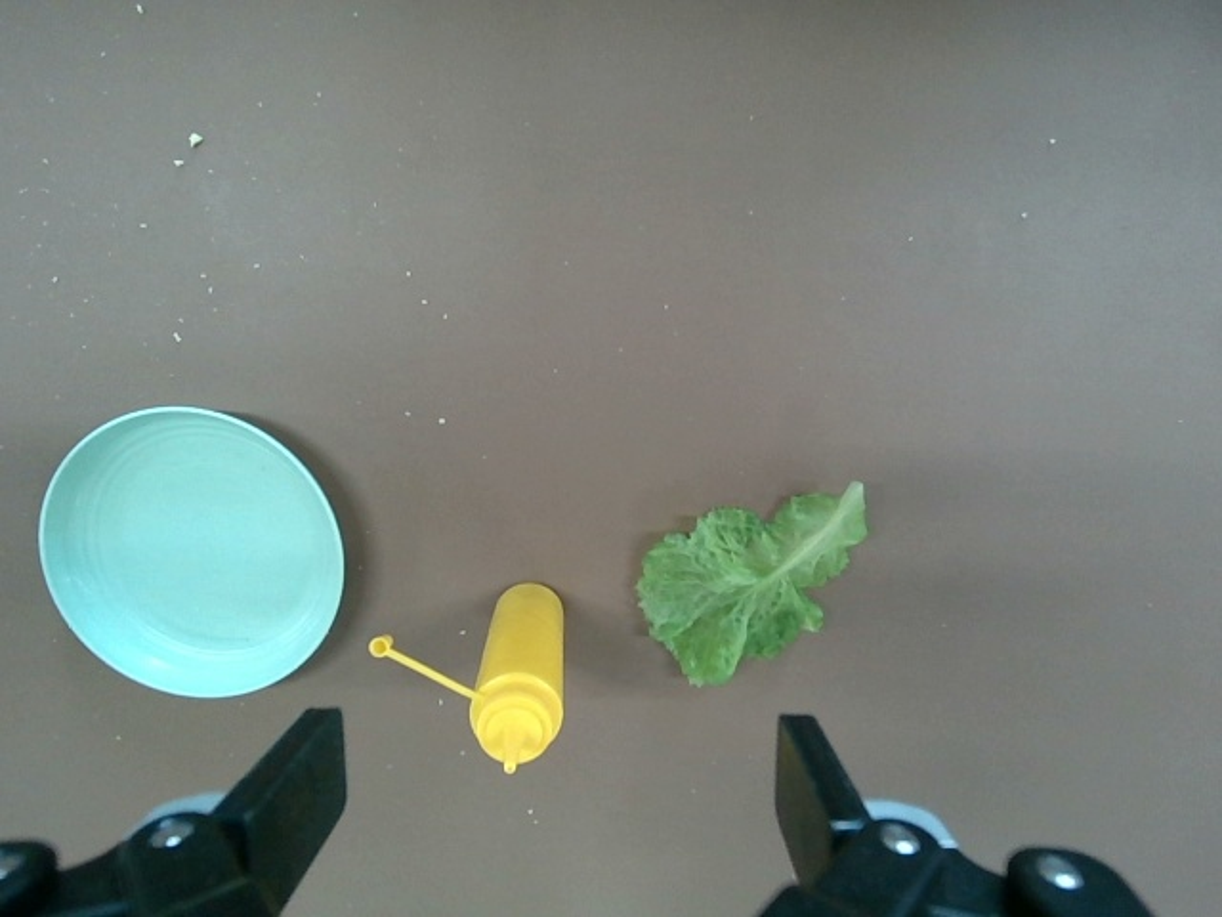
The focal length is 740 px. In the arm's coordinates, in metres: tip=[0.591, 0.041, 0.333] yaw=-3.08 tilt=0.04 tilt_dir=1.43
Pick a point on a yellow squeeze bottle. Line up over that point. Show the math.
Yellow squeeze bottle: pixel (520, 686)
Spot straight below the gripper: (598, 472)
Gap right in the image: about -0.038 m
Gap up in the image: about -0.086 m
Image right, in the arm's axes = (cos(yaw), sin(yaw)) = (cos(-3.08), sin(-3.08)) = (-0.998, -0.062)
Image up, in the arm's axes = (-sin(yaw), cos(yaw)) = (0.062, -0.998)
Move = gap right * image right + gap up * image up = -0.038 * (-0.998, -0.062) + (-0.086) * (0.062, -0.998) = (0.033, 0.088) m
Target = tip + move = (0.591, 0.041) + (0.033, 0.088) = (0.624, 0.129) m
Distance to move = sqrt(0.033^2 + 0.088^2) = 0.094 m
Lined up already (within 0.02 m)? 0.094 >= 0.02, so no
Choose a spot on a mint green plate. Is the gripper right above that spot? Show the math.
Mint green plate: pixel (193, 549)
Spot straight below the gripper: (598, 472)
Gap right in the image: about -0.278 m
Gap up in the image: about -0.049 m
Image right, in the arm's axes = (cos(yaw), sin(yaw)) = (cos(-3.08), sin(-3.08)) = (-0.998, -0.062)
Image up, in the arm's axes = (-sin(yaw), cos(yaw)) = (0.062, -0.998)
Move = gap right * image right + gap up * image up = -0.278 * (-0.998, -0.062) + (-0.049) * (0.062, -0.998) = (0.274, 0.066) m
Target = tip + move = (0.591, 0.041) + (0.274, 0.066) = (0.865, 0.107) m
Distance to move = sqrt(0.274^2 + 0.066^2) = 0.282 m
Lined up (within 0.02 m)? 0.282 >= 0.02, so no
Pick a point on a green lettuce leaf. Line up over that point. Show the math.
Green lettuce leaf: pixel (722, 587)
Spot straight below the gripper: (598, 472)
Gap right in the image: about 0.081 m
Gap up in the image: about -0.076 m
Image right, in the arm's axes = (cos(yaw), sin(yaw)) = (cos(-3.08), sin(-3.08)) = (-0.998, -0.062)
Image up, in the arm's axes = (-sin(yaw), cos(yaw)) = (0.062, -0.998)
Move = gap right * image right + gap up * image up = 0.081 * (-0.998, -0.062) + (-0.076) * (0.062, -0.998) = (-0.086, 0.071) m
Target = tip + move = (0.591, 0.041) + (-0.086, 0.071) = (0.505, 0.112) m
Distance to move = sqrt((-0.086)^2 + 0.071^2) = 0.112 m
Lined up already (within 0.02 m)? 0.112 >= 0.02, so no
